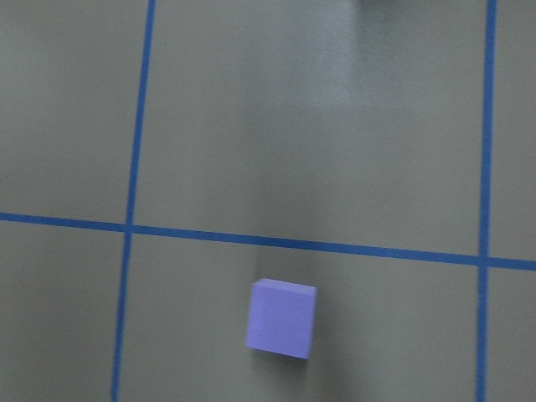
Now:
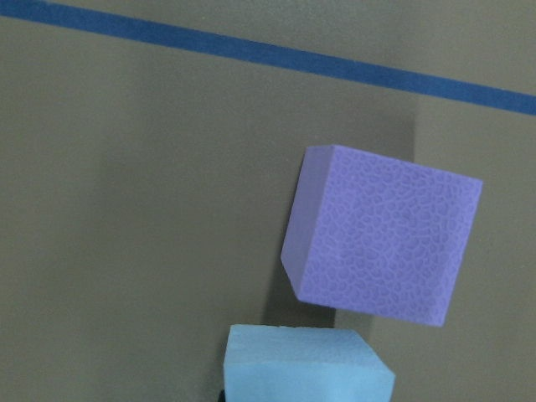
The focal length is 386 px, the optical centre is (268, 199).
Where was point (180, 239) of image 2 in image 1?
[211, 324]
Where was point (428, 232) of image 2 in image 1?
[294, 317]
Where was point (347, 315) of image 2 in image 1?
[293, 362]
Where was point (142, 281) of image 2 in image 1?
[196, 344]
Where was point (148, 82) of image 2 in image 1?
[197, 255]
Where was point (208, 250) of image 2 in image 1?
[223, 329]
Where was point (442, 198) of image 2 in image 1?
[298, 303]
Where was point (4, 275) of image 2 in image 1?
[140, 341]
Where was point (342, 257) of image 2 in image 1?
[260, 328]
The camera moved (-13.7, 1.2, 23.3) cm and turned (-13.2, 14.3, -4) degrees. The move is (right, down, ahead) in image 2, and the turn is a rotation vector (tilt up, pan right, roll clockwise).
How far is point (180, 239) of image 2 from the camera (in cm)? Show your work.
Match in image 1: (211, 324)
Lens distortion: small
Without the rotation = (211, 324) rotated by (13.2, -14.3, 4) degrees = (106, 228)
Parallax in x = 106 − 180 = -74 px
Pixels from centre = 106 − 268 = -162 px
Depth = (focal length × move right − pixels from centre × move ahead) ÷ parallax = (386 × (-13.7) − (-162) × 23.3) ÷ (-74) = (-5288.2 − (-3774.6)) ÷ (-74) = -1513.6 ÷ (-74) = 20.5 cm
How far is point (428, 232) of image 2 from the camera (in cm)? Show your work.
Match in image 1: (294, 317)
Lens distortion: small
Without the rotation = (294, 317) rotated by (13.2, -14.3, 4) degrees = (192, 224)
Parallax in x = 192 − 428 = -236 px
Pixels from centre = 192 − 268 = -76 px
Depth = (focal length × move right − pixels from centre × move ahead) ÷ parallax = (386 × (-13.7) − (-76) × 23.3) ÷ (-236) = (-5288.2 − (-1770.8)) ÷ (-236) = -3517.4 ÷ (-236) = 14.9 cm
